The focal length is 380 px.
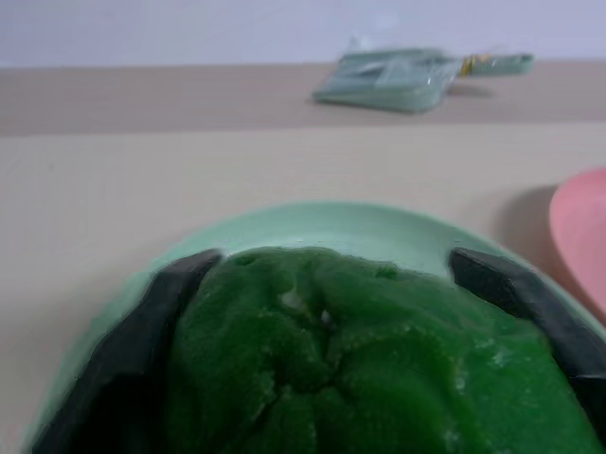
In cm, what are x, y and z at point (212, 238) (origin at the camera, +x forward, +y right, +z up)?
(18.4, -4.5, -0.5)

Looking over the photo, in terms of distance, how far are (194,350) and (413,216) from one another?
16.7 cm

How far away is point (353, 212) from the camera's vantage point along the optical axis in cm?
20.8

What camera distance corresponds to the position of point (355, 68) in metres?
0.42

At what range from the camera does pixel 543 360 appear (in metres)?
0.06

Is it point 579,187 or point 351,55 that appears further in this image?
point 351,55

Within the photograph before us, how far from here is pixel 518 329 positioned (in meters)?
0.06

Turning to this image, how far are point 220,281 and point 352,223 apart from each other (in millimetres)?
141

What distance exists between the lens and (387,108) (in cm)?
36.3

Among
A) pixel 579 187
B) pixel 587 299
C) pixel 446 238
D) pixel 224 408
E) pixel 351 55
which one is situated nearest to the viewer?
pixel 224 408

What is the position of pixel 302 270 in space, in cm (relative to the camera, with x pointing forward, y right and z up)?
(7.0, 0.0, -0.8)

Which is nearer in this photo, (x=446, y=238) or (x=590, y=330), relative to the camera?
(x=590, y=330)

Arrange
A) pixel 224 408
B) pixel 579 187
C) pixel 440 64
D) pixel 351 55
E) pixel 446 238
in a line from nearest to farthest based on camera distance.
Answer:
pixel 224 408 → pixel 446 238 → pixel 579 187 → pixel 440 64 → pixel 351 55

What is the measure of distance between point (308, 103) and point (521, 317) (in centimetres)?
34.3

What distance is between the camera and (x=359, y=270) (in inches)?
2.72

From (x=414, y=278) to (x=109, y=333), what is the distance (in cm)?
5.6

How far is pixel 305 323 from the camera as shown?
6.1 cm

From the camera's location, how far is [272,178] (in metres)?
0.26

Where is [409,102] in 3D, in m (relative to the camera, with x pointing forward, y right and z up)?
(0.352, 0.100, 0.120)

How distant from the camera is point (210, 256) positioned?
0.09 m

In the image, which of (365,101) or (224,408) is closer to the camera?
(224,408)

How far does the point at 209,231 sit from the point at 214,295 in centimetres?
12.1

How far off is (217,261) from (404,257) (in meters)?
0.13
